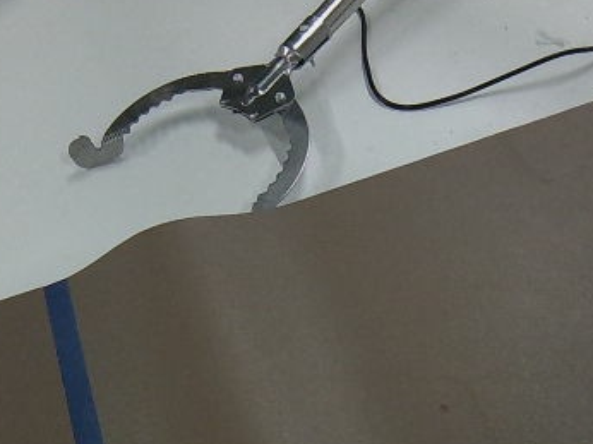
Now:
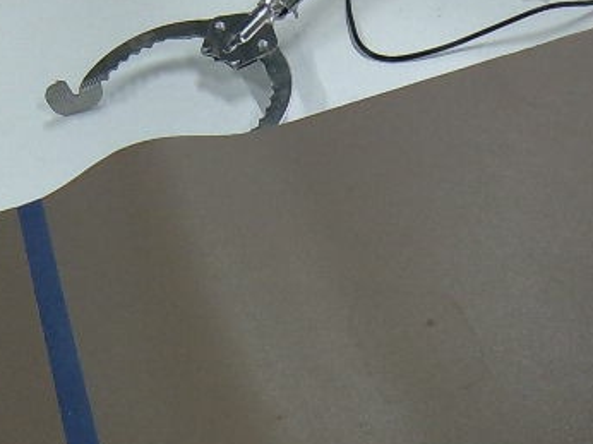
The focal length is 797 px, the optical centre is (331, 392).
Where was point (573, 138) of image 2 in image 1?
[584, 214]
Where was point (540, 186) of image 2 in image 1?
[552, 265]
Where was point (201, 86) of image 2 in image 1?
[220, 137]
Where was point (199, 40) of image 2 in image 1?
[218, 91]
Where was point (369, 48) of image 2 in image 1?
[385, 97]
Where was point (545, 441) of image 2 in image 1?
out of view
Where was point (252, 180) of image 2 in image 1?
[270, 260]
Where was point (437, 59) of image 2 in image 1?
[453, 107]
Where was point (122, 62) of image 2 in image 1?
[143, 115]
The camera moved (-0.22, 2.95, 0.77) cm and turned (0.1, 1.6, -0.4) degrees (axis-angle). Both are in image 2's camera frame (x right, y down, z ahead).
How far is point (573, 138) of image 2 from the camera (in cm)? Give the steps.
Same point in image 1: (584, 214)
Lens distortion: small
With the camera's turn undone = (584, 214) rotated by (-0.1, -1.6, 0.4) degrees = (561, 219)
Parallax in y = 219 - 138 = 81 px
Pixels from centre = 219 - 392 = -173 px
Depth = (focal length × move down - pixels from centre × move ahead) / parallax = (797 × 2.95 - (-173) × 0.77) / 81 = (2351.15 - (-133.21)) / 81 = 2484.36 / 81 = 30.7 cm
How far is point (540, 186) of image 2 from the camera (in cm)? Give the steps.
Same point in image 1: (552, 265)
Lens distortion: small
With the camera's turn undone = (552, 265) rotated by (-0.1, -1.6, 0.4) degrees = (529, 269)
Parallax in y = 269 - 186 = 83 px
Pixels from centre = 269 - 392 = -123 px
Depth = (focal length × move down - pixels from centre × move ahead) / parallax = (797 × 2.95 - (-123) × 0.77) / 83 = (2351.15 - (-94.71)) / 83 = 2445.86 / 83 = 29.5 cm
